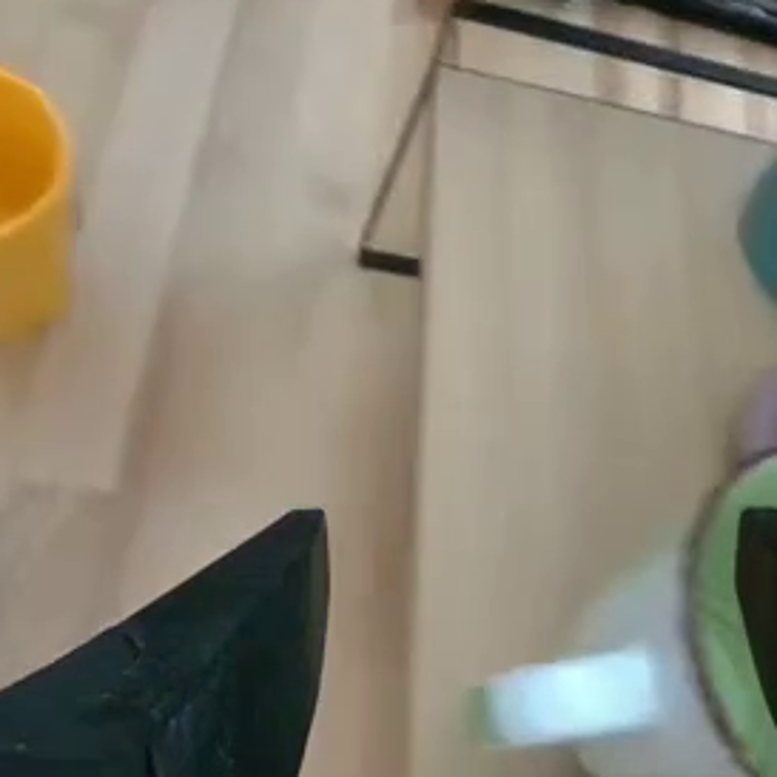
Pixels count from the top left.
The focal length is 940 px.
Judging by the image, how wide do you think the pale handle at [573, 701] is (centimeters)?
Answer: About 1.6 centimeters
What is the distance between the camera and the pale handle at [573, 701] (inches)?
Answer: About 7.6 inches
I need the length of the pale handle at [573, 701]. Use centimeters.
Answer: About 3.7 centimeters
